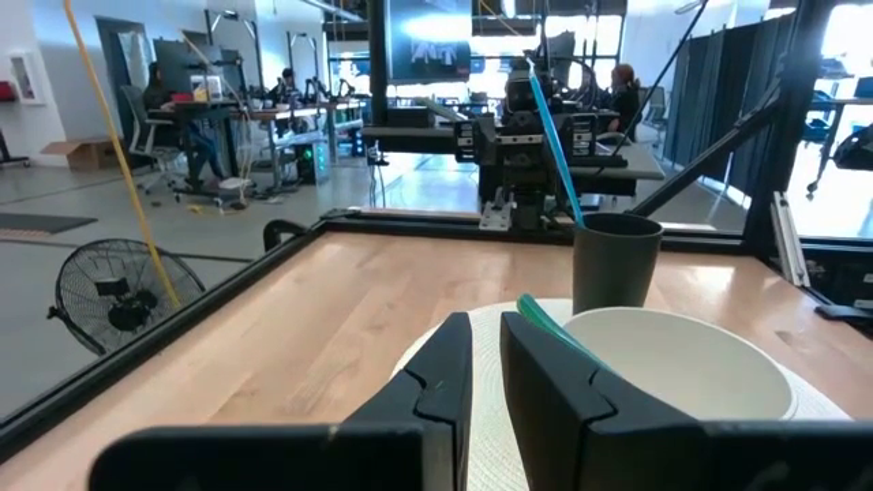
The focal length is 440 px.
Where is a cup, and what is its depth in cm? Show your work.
Location: (617, 244)
Endpoints: (573, 263), (655, 263)
Apparent span = 655 - 573 = 82 px
Actual span ≈ 6.9 cm
Distance from the camera = focal length * actual span / apparent span = 440 * 6.9 / 82 = 37.0 cm
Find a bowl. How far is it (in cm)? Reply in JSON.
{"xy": [696, 366], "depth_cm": 33.8}
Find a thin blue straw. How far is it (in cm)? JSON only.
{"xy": [535, 82], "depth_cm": 43.9}
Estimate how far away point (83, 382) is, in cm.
36.2
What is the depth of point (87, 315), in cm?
166.3
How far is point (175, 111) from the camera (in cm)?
404.0
